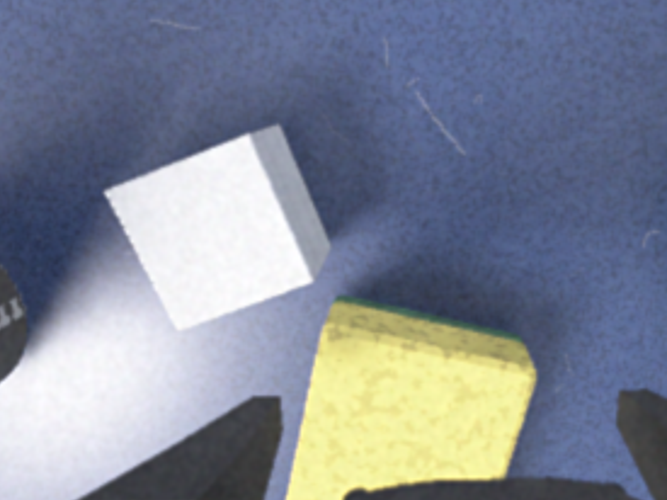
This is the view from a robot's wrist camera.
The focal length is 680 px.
A straight line from the block seen at (224, 226) to the sponge seen at (403, 404) would be 6.6 cm long.
The camera is separated from the block seen at (224, 226) by 16.7 cm.
Measured from the camera, the closer of the sponge seen at (403, 404) and the point at (25, 348) is the sponge seen at (403, 404).
The distance from the camera to the point at (593, 122) is 18.6 cm.
The distance between the lens and the point at (542, 163) is 19.0 cm.
The image puts the point at (355, 108) at a depth of 19.3 cm.
Judging by eye, the point at (73, 251) is 21.2 cm from the camera.
